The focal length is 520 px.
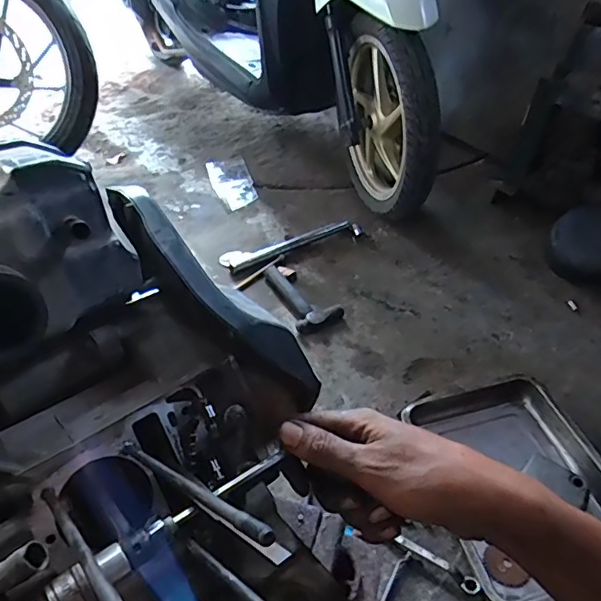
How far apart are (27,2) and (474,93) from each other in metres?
1.22

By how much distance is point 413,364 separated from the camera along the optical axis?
3.369 ft

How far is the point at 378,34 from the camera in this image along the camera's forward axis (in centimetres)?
106.5

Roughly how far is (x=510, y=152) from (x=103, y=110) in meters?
1.32

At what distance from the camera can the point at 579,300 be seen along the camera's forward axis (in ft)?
3.81

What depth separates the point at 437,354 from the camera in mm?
1039

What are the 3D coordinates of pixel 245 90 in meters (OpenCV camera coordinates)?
(-0.148, -0.568, 1.409)

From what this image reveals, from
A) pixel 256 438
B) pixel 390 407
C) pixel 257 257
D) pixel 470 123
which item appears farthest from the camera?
pixel 470 123

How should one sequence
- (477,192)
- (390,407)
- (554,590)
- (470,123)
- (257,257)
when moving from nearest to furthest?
1. (554,590)
2. (390,407)
3. (257,257)
4. (477,192)
5. (470,123)

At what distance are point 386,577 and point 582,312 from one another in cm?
73.1

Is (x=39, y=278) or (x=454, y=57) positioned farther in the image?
(x=454, y=57)

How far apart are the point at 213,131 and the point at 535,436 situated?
4.209 ft

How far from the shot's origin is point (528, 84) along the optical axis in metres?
1.35

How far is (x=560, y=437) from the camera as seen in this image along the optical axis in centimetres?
86.1

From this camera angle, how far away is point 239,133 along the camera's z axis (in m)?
1.66

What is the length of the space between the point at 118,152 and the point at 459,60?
1.04 m

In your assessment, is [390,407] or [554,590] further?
[390,407]

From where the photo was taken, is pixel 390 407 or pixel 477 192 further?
pixel 477 192

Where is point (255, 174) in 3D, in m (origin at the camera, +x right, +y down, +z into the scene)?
(-0.127, -0.359, 1.492)

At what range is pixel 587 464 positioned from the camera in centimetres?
81.0

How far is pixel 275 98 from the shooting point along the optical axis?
1391 millimetres

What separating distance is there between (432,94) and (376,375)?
571mm

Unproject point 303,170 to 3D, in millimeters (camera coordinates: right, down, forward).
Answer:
(10, -380, 1524)
